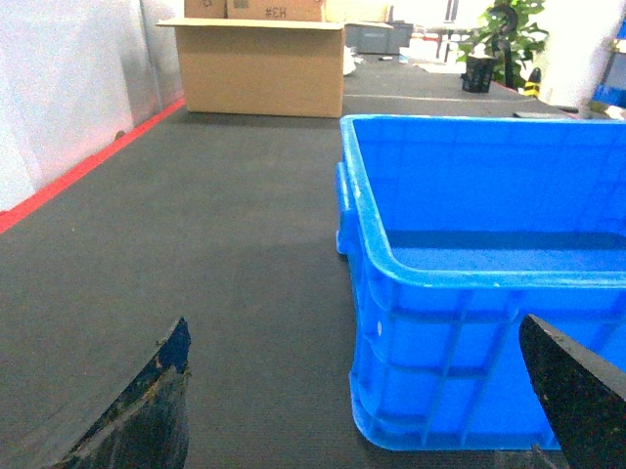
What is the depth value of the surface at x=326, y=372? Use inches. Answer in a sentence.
The estimated depth of the surface at x=326, y=372 from the camera is 14.2 inches.

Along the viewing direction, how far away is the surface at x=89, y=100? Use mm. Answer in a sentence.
In this image, the depth of the surface at x=89, y=100 is roughly 875 millimetres.

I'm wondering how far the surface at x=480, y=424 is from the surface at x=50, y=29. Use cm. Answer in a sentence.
A straight line from the surface at x=50, y=29 to the surface at x=480, y=424 would be 94.4 centimetres long.

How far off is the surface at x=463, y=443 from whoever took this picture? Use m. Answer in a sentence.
The surface at x=463, y=443 appears at a camera distance of 0.291 metres.

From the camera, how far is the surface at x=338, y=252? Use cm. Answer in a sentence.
The distance from the camera to the surface at x=338, y=252 is 52.1 centimetres.

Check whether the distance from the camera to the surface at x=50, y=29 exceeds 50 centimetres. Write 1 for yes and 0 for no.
1

